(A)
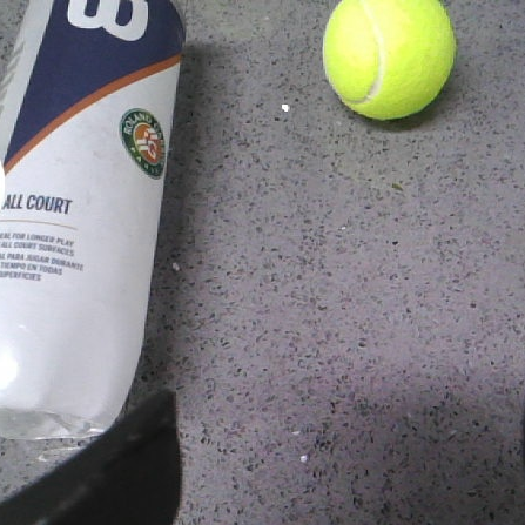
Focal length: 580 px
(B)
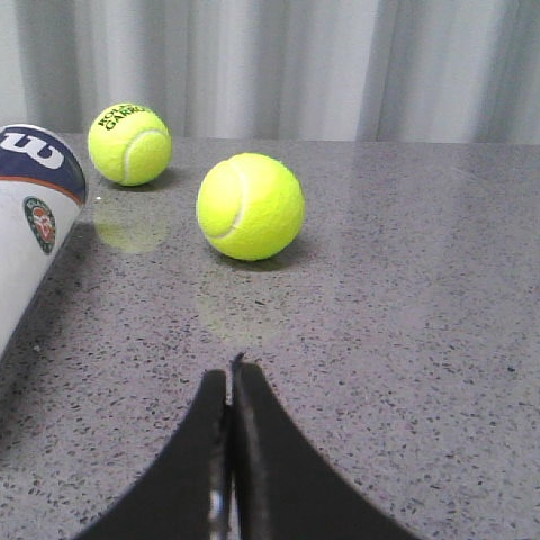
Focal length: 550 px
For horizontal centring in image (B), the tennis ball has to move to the right.
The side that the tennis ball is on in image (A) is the right.
